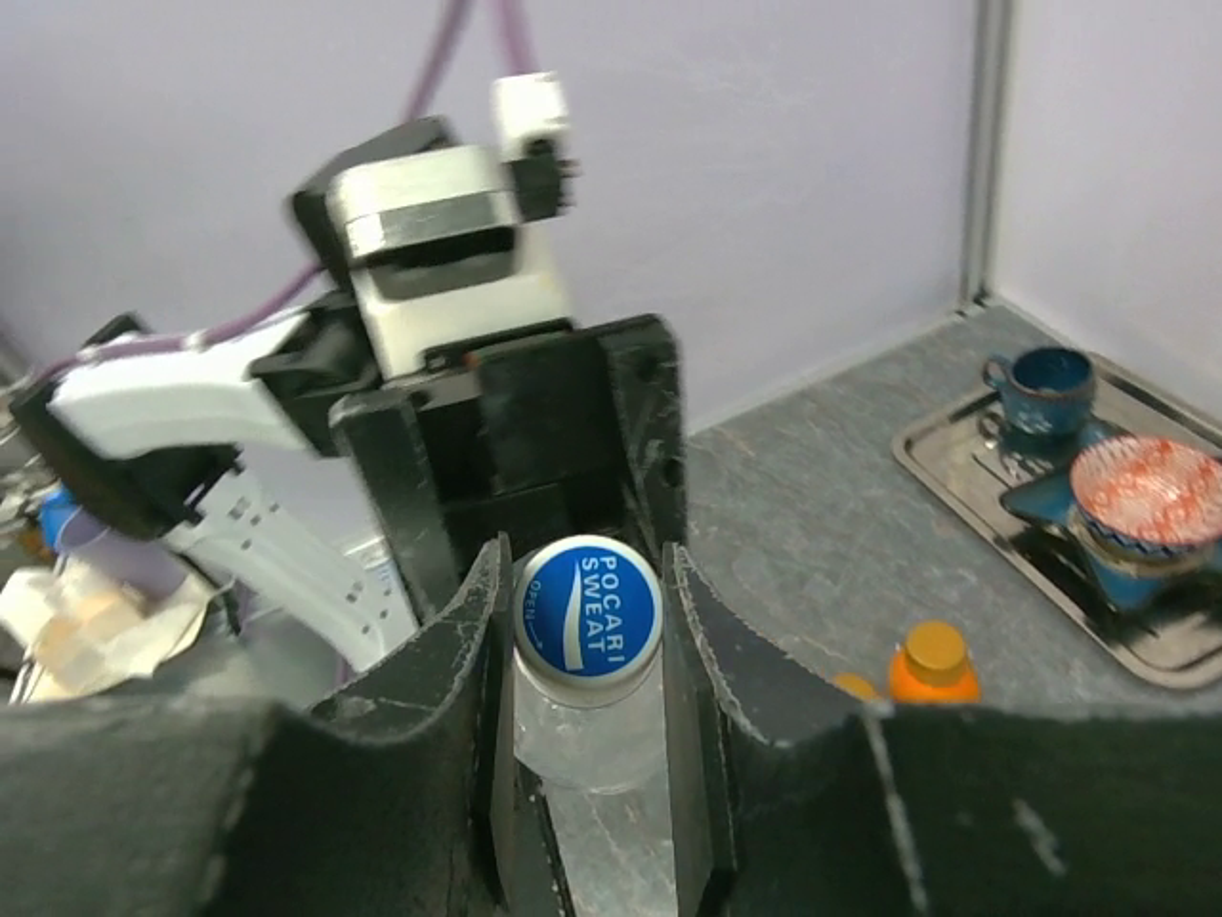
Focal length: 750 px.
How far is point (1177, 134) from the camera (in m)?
0.650
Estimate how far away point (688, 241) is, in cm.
82.6
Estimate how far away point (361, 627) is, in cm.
56.8
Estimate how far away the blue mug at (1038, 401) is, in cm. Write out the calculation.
Real size ≈ 9.1 cm
Endpoints: (1038, 348), (1038, 434)
Size in the image = 434 - 348 = 86 px
Distance = focal length · real size / size in the image = 750 · 9.1 / 86 = 79.4 cm
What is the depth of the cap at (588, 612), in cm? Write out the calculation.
Real size ≈ 3.1 cm
Endpoints: (588, 535), (588, 705)
Size in the image = 705 - 535 = 170 px
Distance = focal length · real size / size in the image = 750 · 3.1 / 170 = 13.7 cm
